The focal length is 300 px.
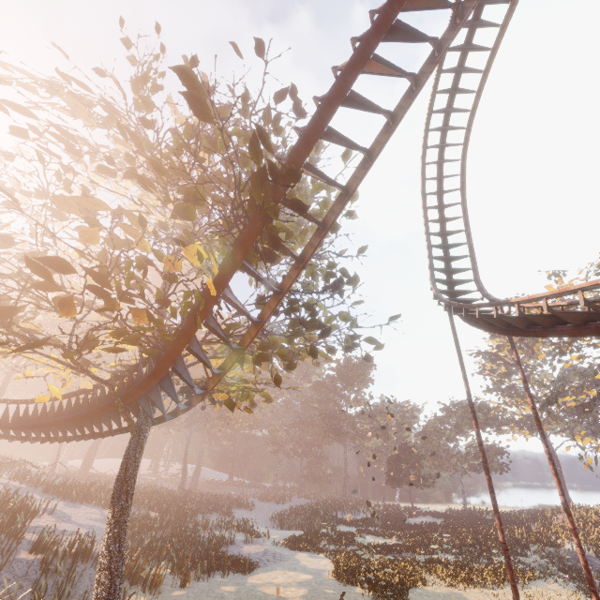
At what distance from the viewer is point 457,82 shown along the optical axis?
15.0 m

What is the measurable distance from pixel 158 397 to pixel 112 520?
3384 mm

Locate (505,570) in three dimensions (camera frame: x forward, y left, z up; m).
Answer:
(18.55, -12.72, -16.72)

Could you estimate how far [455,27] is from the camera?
665 cm

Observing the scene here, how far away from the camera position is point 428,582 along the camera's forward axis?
1681 centimetres

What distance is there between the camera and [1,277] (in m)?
8.97

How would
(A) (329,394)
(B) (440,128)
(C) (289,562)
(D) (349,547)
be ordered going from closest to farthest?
(B) (440,128), (C) (289,562), (D) (349,547), (A) (329,394)

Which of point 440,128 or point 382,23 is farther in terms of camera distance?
point 440,128

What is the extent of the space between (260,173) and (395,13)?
4635 millimetres

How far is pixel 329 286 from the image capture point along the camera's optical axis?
8055 millimetres

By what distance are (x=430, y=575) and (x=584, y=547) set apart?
1873 cm

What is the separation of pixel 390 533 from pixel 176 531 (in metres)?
19.8

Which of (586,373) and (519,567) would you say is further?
(586,373)

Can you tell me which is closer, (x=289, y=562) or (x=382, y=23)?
(x=382, y=23)

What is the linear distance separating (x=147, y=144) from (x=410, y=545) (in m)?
31.8

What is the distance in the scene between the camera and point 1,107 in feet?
21.1

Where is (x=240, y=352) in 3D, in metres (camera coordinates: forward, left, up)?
(7.83, 1.55, -1.36)

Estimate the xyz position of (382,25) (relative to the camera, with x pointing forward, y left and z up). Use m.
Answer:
(6.36, -1.76, 5.82)

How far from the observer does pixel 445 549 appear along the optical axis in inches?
931

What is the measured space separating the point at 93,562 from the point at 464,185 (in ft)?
88.3

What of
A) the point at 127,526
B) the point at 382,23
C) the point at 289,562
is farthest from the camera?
the point at 289,562

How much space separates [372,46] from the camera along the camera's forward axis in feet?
21.0

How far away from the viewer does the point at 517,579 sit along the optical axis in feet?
59.0
